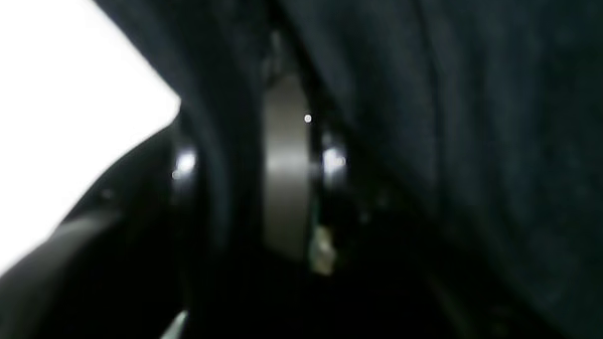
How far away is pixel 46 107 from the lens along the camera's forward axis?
0.11 meters

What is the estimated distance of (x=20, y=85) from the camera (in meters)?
0.11

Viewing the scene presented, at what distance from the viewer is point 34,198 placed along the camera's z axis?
11.9 cm

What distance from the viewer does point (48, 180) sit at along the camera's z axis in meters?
0.12
